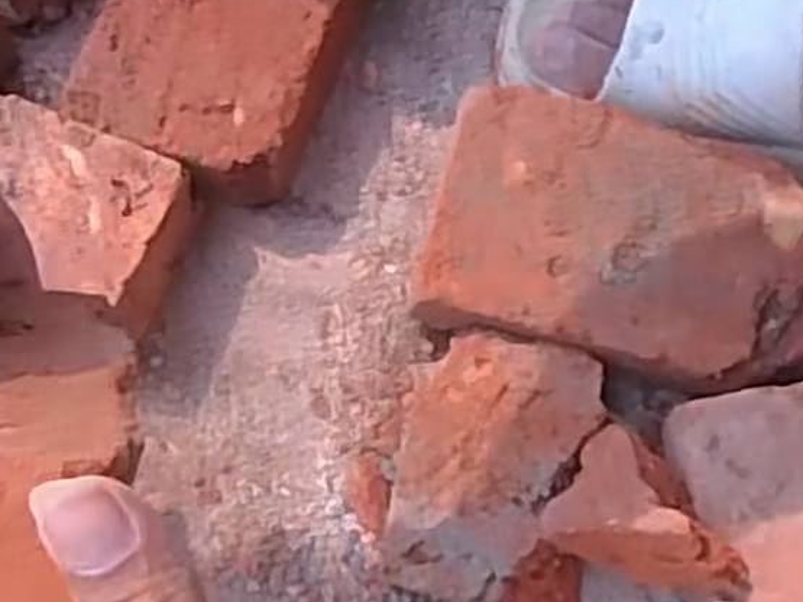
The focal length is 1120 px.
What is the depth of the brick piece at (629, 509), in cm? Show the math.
Opposite edges: (572, 476), (744, 587)
Real size: about 7.6 cm
Size in the image = sqrt((744 - 572)^2 + (587 - 476)^2) = 205 px
Depth = focal length * real size / size in the image = 1120 * 7.6 / 205 = 41.5 cm
